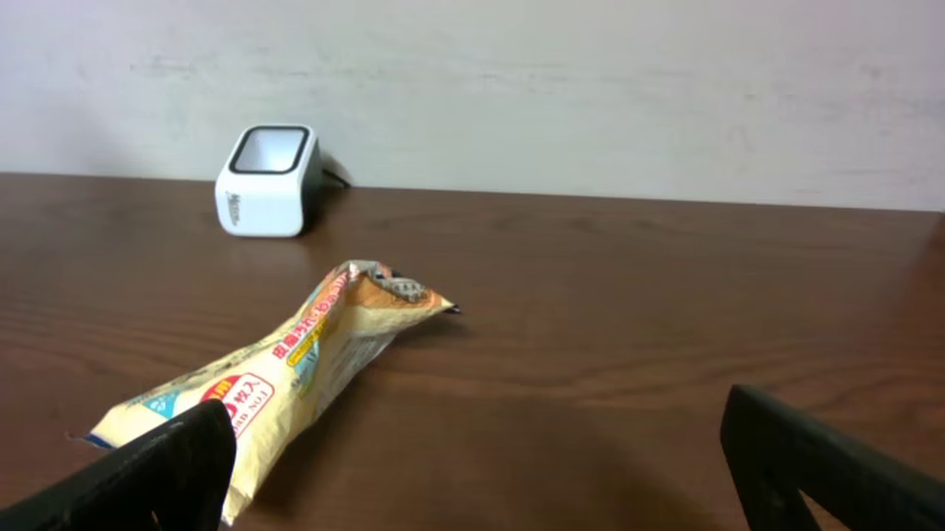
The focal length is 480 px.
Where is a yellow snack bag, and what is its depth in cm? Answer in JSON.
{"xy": [281, 378], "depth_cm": 23.6}
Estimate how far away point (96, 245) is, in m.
0.480
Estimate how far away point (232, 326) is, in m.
0.375
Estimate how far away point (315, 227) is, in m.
0.519
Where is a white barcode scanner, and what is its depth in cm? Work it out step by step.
Location: (273, 164)
Edges: (217, 181), (319, 181)
Span in the image = 319 - 217 = 102 px
Physical span ≈ 10.1 cm
Distance = focal length * physical span / span in the image = 480 * 10.1 / 102 = 47.5 cm
